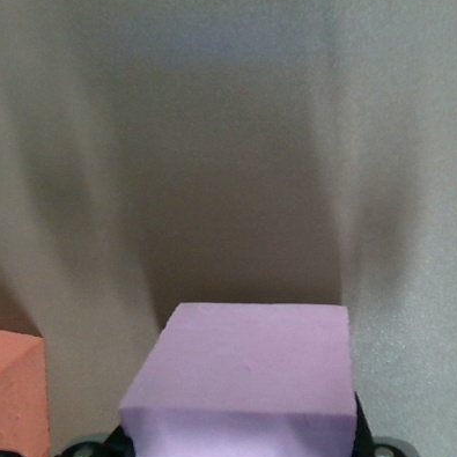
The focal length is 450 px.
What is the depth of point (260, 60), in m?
0.151
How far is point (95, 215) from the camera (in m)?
0.174
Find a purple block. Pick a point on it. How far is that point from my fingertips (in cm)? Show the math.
Where the fingertips would meet: at (252, 425), depth ~ 16.4 cm
Purple block: at (238, 406), depth ~ 11.6 cm
Ahead = object depth - fingertip depth = 11.6 - 16.4 = -4.8 cm
Right of the fingertips ~ 0.0 cm
Down from the fingertips ~ -2.3 cm
Straight-line distance = sqrt(ahead**2 + right**2 + down**2) = sqrt((-4.8)**2 + 0.0**2 + (-2.3)**2) = 5.3 cm
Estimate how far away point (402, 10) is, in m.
0.142
